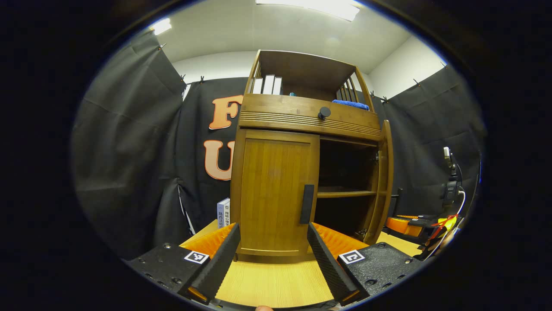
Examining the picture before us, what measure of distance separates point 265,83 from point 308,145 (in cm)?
39.3

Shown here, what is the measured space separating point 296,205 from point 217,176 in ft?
2.286

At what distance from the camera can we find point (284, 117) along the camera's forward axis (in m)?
0.449

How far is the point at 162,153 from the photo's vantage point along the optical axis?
0.726m

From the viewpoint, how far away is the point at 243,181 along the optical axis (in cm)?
41.9

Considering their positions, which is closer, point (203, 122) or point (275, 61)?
point (275, 61)

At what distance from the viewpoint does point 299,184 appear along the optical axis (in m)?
0.432

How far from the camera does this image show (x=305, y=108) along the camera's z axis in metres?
0.458

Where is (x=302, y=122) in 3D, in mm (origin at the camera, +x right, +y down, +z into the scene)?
(94, -137, 448)

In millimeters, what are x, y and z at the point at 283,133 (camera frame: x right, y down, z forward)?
(28, -91, 445)

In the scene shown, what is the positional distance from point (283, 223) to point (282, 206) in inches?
2.77

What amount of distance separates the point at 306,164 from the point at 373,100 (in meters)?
1.036

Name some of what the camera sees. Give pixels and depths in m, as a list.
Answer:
- book [222,212]: 0.603 m
- drawer knob [324,112]: 0.417 m
- brown wooden shoe cabinet [302,116]: 0.452 m
- shelf [345,195]: 0.435 m
- dark vertical handle [307,204]: 0.391 m
- blue cloth [351,104]: 0.498 m

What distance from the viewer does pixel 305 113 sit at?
17.90 inches

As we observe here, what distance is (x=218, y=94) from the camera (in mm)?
981

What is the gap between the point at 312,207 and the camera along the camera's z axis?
0.411 m

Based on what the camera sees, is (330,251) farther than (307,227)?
No

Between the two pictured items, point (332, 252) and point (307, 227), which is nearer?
point (332, 252)
